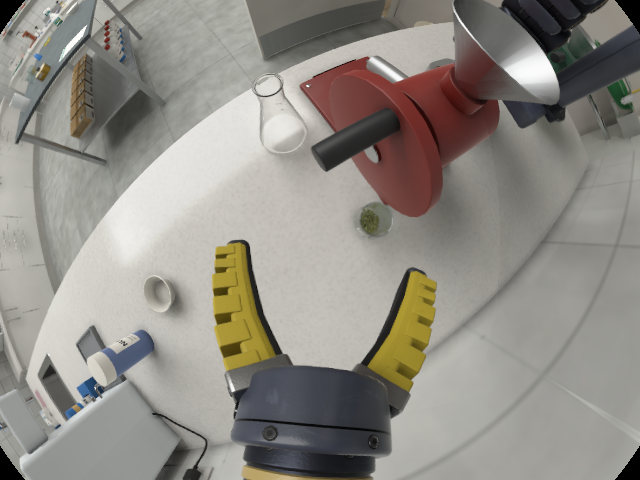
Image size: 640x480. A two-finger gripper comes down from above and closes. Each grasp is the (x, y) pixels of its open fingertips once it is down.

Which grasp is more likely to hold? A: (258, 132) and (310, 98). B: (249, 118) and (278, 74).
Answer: B

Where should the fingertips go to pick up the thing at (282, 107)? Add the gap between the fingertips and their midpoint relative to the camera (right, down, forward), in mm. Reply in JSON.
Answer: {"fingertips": [[252, 112], [296, 97]], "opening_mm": 59, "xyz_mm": [-57, -171, 250]}

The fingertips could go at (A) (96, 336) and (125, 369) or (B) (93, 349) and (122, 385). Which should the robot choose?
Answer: B

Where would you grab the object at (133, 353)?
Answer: [[96, 346], [119, 383]]

